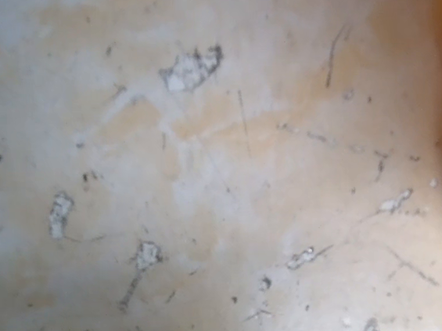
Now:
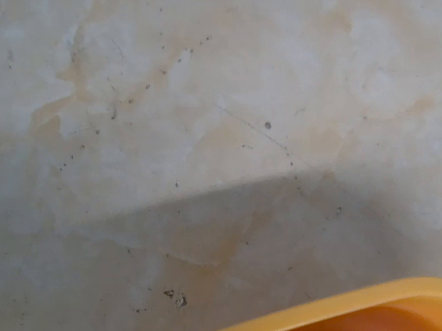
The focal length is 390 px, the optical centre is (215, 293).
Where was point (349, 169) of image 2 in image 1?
out of view
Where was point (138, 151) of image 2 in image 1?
out of view
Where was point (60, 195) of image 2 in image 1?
out of view
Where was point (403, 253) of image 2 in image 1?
out of view
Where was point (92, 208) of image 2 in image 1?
out of view
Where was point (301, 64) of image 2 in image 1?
out of view
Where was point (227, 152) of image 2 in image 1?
out of view
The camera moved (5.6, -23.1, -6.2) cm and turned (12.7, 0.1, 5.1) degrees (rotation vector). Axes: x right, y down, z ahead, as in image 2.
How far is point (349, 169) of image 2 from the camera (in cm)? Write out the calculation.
Match in image 1: out of view, so can't triangulate
Estimated depth ≈ 19.3 cm
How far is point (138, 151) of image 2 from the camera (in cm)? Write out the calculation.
Match in image 1: out of view, so can't triangulate
Estimated depth ≈ 18.1 cm
